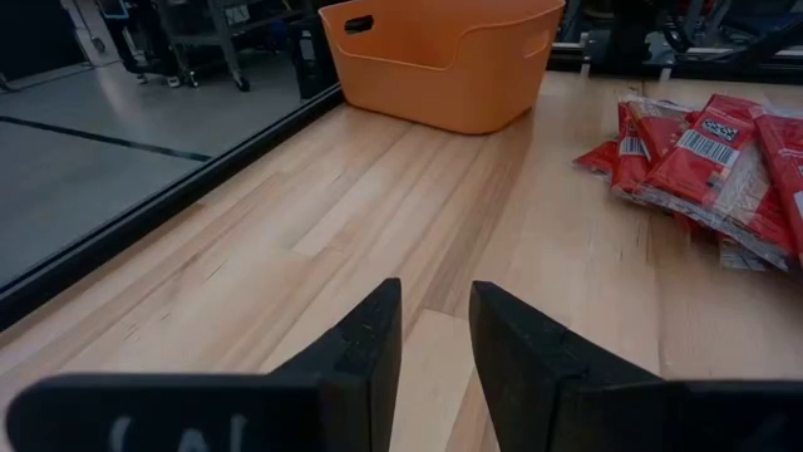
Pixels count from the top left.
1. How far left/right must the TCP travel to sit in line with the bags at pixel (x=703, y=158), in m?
0.209 metres right
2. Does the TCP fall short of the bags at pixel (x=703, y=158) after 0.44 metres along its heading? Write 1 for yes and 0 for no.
0
